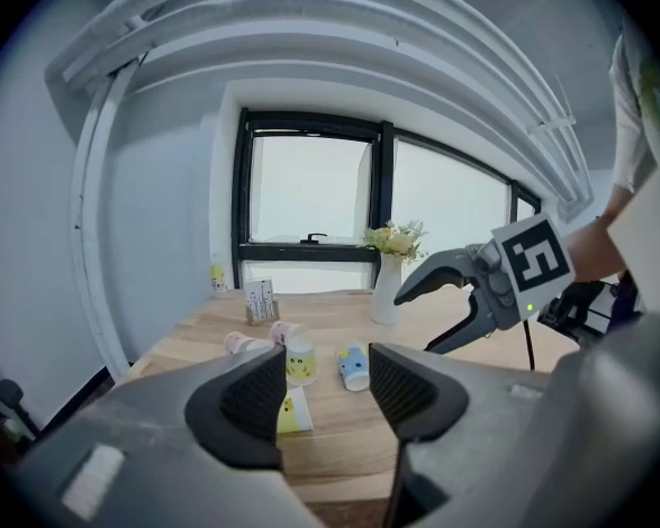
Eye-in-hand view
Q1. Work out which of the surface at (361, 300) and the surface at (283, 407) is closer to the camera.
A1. The surface at (283, 407) is nearer.

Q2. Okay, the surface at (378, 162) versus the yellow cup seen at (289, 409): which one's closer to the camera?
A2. Should be the yellow cup seen at (289, 409).

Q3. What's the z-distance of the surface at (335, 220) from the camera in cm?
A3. About 108.3cm from the camera.

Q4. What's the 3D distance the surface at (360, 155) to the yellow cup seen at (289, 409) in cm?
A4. Somewhere around 124.8cm.

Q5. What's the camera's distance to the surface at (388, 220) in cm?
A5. It's 102.2cm away.

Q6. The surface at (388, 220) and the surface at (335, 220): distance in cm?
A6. About 33.8cm.

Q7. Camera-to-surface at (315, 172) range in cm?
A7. Depth: 99.1cm.

